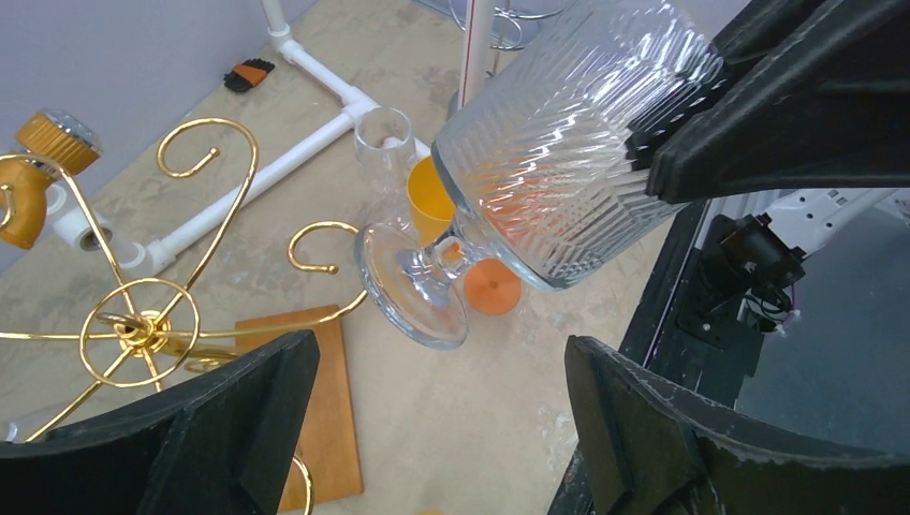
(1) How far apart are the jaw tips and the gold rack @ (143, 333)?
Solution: 7 in
